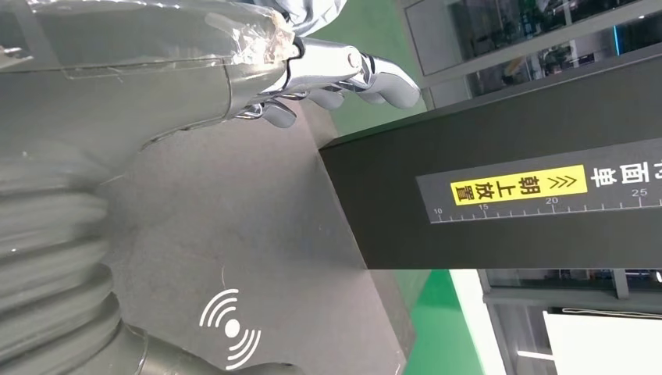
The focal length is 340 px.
Query: what depth is the surface at [128, 312] at
No need to be exact.
Result: 18 cm.
